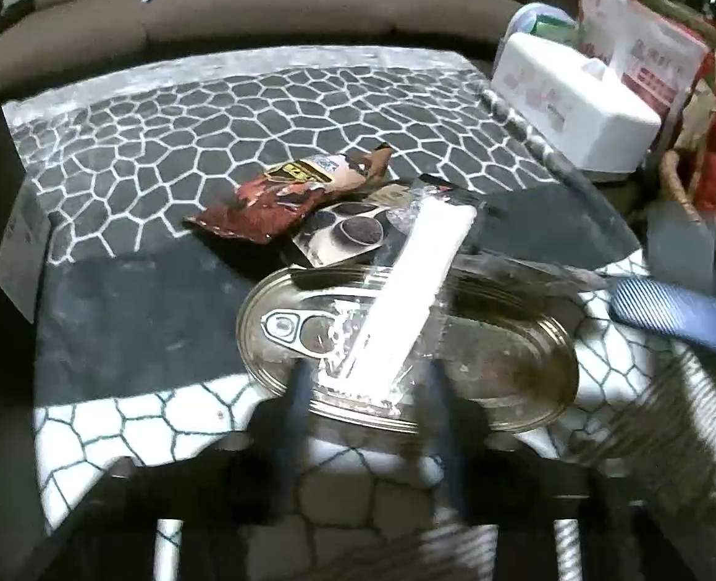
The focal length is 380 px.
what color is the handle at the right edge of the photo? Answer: blue
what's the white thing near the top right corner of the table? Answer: it looks like a white tissue box.
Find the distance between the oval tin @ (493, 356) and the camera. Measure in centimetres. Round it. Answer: 15
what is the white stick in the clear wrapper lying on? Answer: the metal tin
